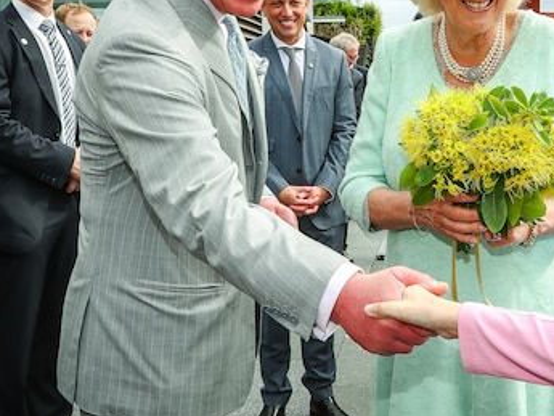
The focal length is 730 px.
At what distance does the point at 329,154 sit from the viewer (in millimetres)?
4963

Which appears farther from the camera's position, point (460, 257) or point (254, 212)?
point (460, 257)

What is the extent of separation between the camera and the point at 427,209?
212 cm

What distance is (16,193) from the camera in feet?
13.5

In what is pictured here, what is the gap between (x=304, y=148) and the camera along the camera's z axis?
15.8 ft

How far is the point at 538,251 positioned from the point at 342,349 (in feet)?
13.4

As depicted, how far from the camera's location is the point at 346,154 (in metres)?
4.96

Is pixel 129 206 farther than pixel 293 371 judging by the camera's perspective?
No

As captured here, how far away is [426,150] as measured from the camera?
196 centimetres

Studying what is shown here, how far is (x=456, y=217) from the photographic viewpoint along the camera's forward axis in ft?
6.58

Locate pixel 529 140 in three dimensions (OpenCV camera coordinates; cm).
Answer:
(67, -18, 187)

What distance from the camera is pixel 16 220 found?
13.4 feet

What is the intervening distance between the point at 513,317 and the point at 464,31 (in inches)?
44.6

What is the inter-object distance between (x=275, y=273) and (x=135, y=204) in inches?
16.3

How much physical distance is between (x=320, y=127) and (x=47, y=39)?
67.9 inches

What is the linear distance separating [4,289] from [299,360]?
2.54m

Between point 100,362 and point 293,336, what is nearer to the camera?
point 100,362

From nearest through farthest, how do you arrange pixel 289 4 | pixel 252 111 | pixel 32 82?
pixel 252 111 → pixel 32 82 → pixel 289 4

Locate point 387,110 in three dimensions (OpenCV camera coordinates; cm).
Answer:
(38, -33, 242)

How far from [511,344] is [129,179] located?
3.31ft

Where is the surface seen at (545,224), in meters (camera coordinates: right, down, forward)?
(0.80, 0.05, 2.09)

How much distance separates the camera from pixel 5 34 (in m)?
4.14

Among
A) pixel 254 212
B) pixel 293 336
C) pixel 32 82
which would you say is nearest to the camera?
pixel 254 212
